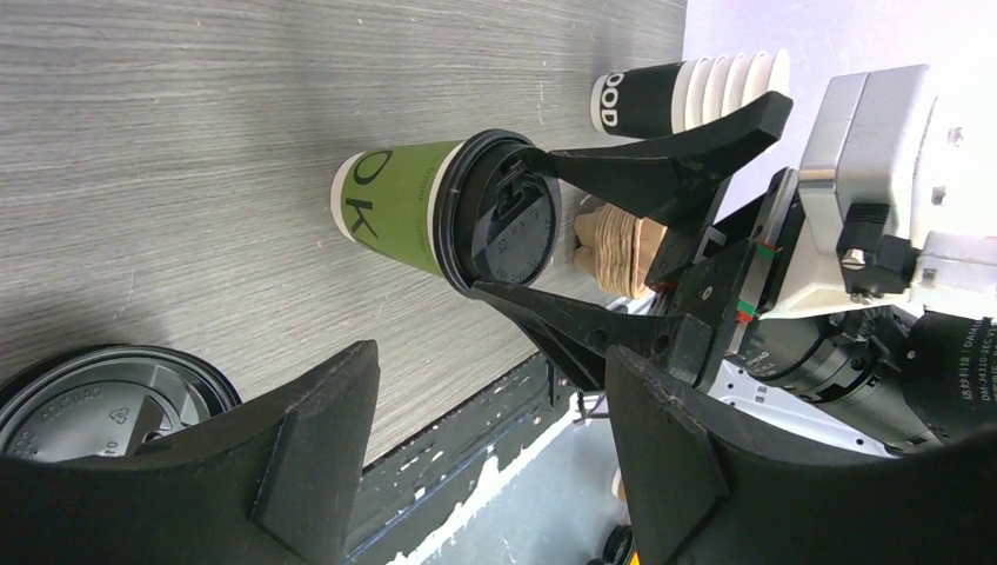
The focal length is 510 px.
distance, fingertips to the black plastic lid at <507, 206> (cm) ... 12
